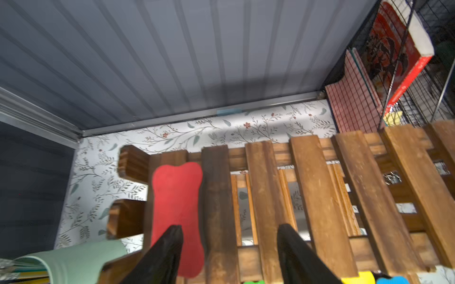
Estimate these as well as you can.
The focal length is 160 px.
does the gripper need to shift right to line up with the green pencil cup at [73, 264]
No.

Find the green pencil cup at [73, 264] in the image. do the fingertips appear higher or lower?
Higher.

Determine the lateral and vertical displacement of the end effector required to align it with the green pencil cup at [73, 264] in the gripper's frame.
0.244 m to the left; 0.188 m down.

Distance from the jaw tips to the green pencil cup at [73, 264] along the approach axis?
0.080 m.

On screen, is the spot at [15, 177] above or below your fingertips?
Above.

